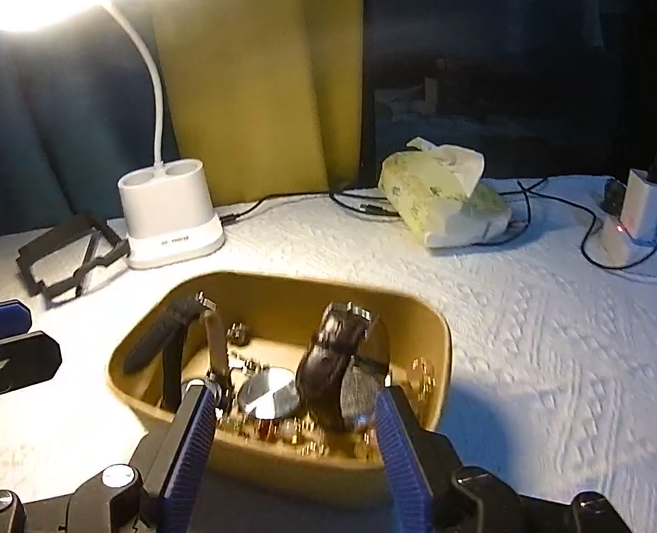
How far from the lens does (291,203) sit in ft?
1.581

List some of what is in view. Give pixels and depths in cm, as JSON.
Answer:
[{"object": "lit white desk lamp", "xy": [169, 221], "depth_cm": 40.1}, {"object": "brown-strap watch", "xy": [333, 358], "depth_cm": 17.5}, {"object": "charger", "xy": [634, 221], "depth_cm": 32.0}, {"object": "tan tray", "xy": [429, 317], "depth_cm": 21.6}, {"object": "tissue pack", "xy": [443, 201], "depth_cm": 34.5}]

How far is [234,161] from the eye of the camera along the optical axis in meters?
0.456

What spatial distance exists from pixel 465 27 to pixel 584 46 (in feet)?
0.630

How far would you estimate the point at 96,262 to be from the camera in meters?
0.330

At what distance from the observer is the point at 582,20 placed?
1.358 feet

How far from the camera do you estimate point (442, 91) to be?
45.2cm

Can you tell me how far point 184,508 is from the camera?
72 millimetres

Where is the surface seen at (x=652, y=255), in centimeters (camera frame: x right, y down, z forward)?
(30.7, -1.5, 31.0)

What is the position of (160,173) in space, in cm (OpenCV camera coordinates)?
(-16.9, -9.7, 39.6)

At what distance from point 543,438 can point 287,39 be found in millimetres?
395

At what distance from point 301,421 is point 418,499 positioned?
144mm

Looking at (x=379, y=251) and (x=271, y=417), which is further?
(x=379, y=251)

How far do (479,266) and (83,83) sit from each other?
1.477 feet

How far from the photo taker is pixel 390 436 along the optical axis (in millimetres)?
100

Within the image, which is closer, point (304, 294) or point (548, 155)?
point (304, 294)

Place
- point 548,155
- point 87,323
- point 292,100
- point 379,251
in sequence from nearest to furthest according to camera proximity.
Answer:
point 87,323 < point 379,251 < point 292,100 < point 548,155

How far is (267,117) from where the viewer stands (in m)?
0.427
